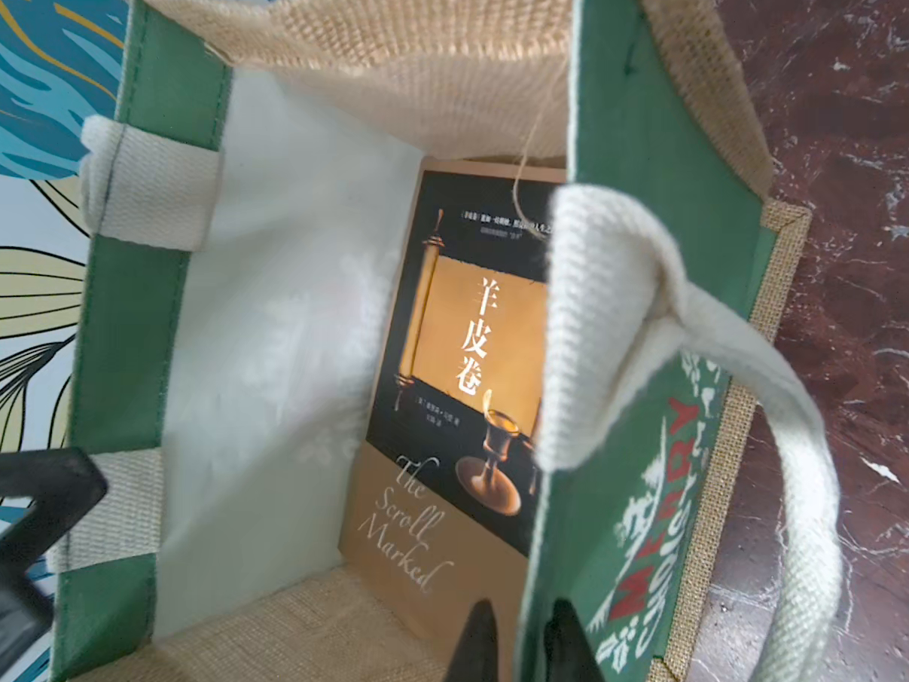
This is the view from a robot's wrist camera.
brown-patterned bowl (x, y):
brown-patterned bowl not found
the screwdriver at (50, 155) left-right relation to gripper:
not found
tan-and-black book pixel:
(470, 359)
